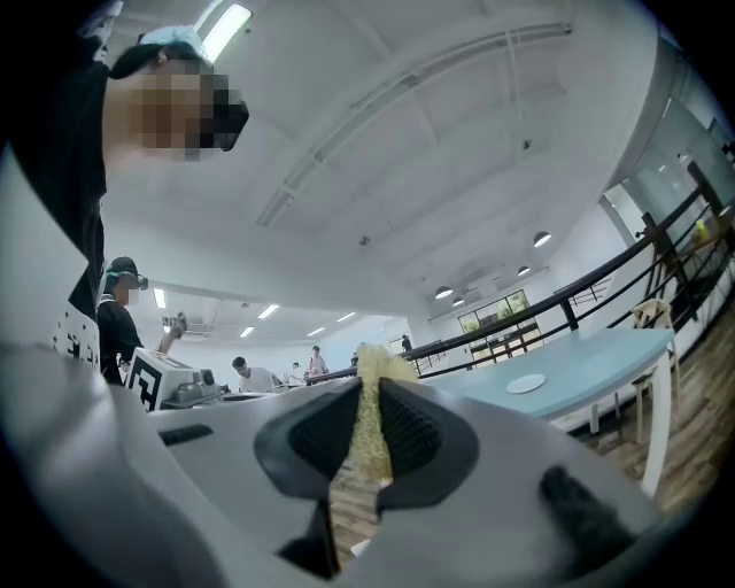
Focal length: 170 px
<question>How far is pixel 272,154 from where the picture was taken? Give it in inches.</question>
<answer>63</answer>
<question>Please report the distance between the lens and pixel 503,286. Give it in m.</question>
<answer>5.34</answer>
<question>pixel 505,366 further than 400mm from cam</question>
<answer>Yes</answer>
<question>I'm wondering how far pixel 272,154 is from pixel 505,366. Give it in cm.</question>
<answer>299</answer>
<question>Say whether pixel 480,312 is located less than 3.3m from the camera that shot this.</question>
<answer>No</answer>
